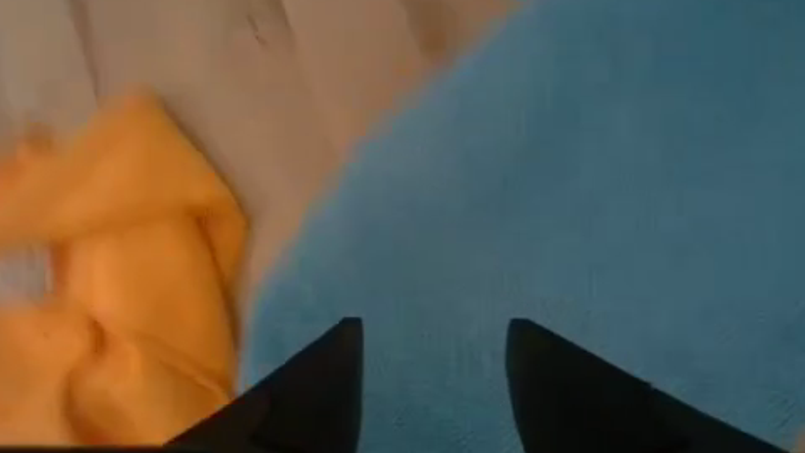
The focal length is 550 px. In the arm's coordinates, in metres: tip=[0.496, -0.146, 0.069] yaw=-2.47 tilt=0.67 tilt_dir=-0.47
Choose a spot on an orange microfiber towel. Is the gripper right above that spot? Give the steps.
Orange microfiber towel: at (93, 361)
Spot straight below the gripper: (493, 364)
Gap right in the picture: about -0.135 m
Gap up in the picture: about 0.002 m
Picture right, in the arm's axes = (cos(yaw), sin(yaw)) = (cos(-2.47), sin(-2.47)) = (-0.783, -0.622)
Picture up, in the arm's axes = (-sin(yaw), cos(yaw)) = (0.622, -0.783)
Move = gap right * picture right + gap up * picture up = -0.135 * (-0.783, -0.622) + 0.002 * (0.622, -0.783) = (0.107, 0.082) m
Target = tip + move = (0.496, -0.146) + (0.107, 0.082) = (0.603, -0.064) m
Distance to move = sqrt(0.107^2 + 0.082^2) = 0.135 m
Lined up (within 0.02 m)? 0.135 >= 0.02, so no
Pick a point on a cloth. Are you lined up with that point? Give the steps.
Cloth: at (644, 185)
Spot straight below the gripper: (493, 364)
Gap right in the picture: about 0.048 m
Gap up in the picture: about 0.052 m
Picture right, in the arm's axes = (cos(yaw), sin(yaw)) = (cos(-2.47), sin(-2.47)) = (-0.783, -0.622)
Picture up, in the arm's axes = (-sin(yaw), cos(yaw)) = (0.622, -0.783)
Move = gap right * picture right + gap up * picture up = 0.048 * (-0.783, -0.622) + 0.052 * (0.622, -0.783) = (-0.005, -0.071) m
Target = tip + move = (0.496, -0.146) + (-0.005, -0.071) = (0.491, -0.217) m
Distance to move = sqrt((-0.005)^2 + (-0.071)^2) = 0.071 m
Lined up (within 0.02 m)? 0.071 >= 0.02, so no
